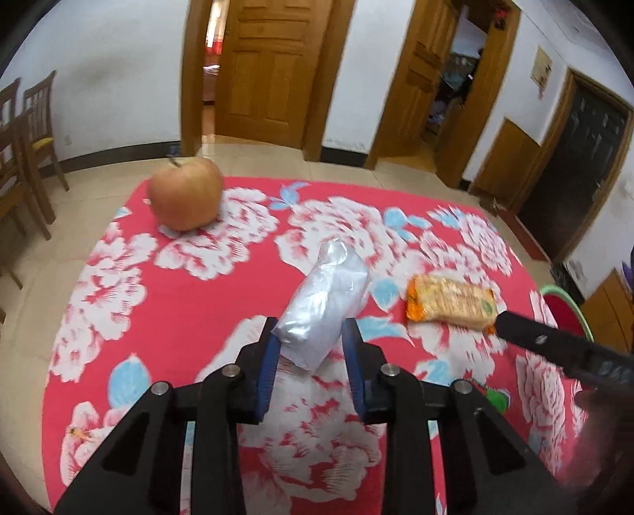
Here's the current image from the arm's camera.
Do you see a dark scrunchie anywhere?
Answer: Nope.
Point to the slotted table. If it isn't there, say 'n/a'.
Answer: n/a
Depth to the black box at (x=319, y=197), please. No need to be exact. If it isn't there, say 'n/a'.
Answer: n/a
